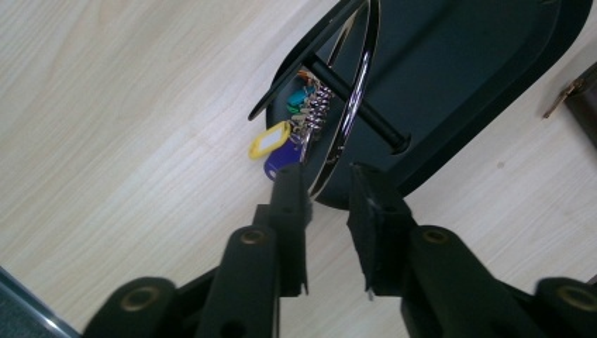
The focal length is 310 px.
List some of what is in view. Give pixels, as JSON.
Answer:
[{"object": "chrome key ring", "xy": [352, 106]}]

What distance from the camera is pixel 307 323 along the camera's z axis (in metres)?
0.299

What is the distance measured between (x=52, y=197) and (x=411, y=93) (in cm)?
33.7

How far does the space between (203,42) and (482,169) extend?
0.905 ft

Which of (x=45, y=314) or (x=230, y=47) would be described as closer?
(x=230, y=47)

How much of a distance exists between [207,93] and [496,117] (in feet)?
0.849

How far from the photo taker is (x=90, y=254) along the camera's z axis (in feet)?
0.931

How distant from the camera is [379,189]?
0.291 feet

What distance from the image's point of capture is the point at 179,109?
26.8 centimetres

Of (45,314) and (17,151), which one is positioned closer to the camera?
(17,151)

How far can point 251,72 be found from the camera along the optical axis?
0.872ft

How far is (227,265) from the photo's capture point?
0.063m

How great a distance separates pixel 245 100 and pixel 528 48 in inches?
10.00

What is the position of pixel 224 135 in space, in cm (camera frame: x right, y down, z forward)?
(-6.6, -3.0, 27.3)

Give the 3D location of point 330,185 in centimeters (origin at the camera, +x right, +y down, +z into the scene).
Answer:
(2.9, 1.5, 28.0)

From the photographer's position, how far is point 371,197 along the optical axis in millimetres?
84

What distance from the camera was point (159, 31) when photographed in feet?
0.848
